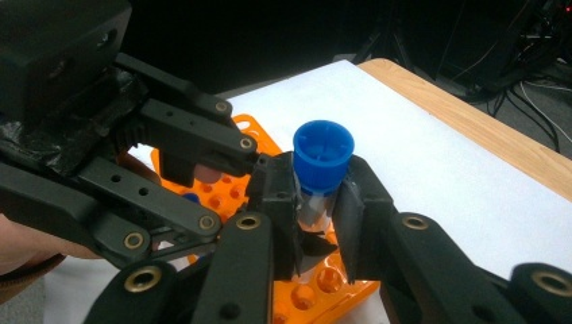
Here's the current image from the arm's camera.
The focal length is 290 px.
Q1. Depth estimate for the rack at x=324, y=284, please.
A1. 219 mm

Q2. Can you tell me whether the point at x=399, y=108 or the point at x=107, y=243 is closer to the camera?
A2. The point at x=107, y=243

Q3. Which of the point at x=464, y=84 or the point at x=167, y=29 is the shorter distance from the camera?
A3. The point at x=167, y=29

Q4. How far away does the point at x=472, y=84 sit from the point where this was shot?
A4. 1410 mm

